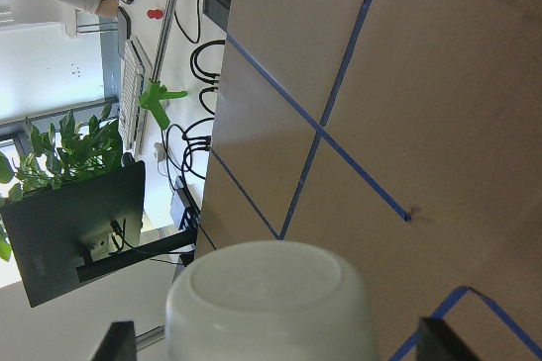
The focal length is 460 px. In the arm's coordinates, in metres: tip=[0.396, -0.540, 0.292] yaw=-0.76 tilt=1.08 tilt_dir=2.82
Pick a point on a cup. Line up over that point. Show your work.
Cup: pixel (271, 323)
Spot straight below the gripper: (273, 333)
Error right in the picture ≈ 0.022 m
Error up in the picture ≈ 0.033 m
Picture right, in the arm's axes = (cos(yaw), sin(yaw)) = (cos(-0.76), sin(-0.76)) = (0.725, -0.689)
Picture up, in the arm's axes = (-sin(yaw), cos(yaw)) = (0.689, 0.725)
Move = error right * picture right + error up * picture up = 0.022 * (0.725, -0.689) + 0.033 * (0.689, 0.725) = (0.039, 0.009) m
Target = tip + move = (0.396, -0.540) + (0.039, 0.009) = (0.435, -0.531) m
Length of the move = sqrt(0.039^2 + 0.009^2) = 0.040 m
Lined up before the move (within 0.02 m)? 0.040 >= 0.02, so no
